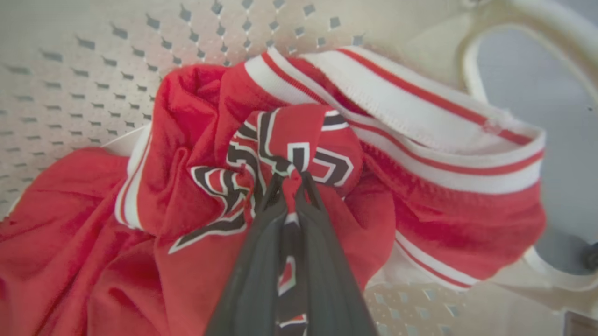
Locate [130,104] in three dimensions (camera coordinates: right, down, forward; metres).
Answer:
(-0.103, -0.036, 0.140)

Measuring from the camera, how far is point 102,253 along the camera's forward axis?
0.142 metres

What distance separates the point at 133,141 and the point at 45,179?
0.065 metres

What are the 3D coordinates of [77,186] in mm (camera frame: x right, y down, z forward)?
(-161, 17, 163)

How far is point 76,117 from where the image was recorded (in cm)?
12.7

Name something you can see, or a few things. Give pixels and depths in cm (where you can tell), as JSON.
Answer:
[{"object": "jersey", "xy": [421, 210]}, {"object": "plain garment", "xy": [56, 233], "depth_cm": 16.0}, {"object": "basket wall", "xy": [93, 57]}]

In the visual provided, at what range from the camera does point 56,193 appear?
0.526 ft

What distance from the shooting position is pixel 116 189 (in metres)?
0.163

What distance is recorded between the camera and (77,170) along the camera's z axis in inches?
6.34

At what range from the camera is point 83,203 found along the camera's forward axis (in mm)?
165

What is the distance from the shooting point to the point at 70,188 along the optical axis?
0.162m

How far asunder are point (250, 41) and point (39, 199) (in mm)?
187

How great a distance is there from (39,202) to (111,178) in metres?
0.052

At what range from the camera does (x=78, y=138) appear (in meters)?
0.144

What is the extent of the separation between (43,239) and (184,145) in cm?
12.6
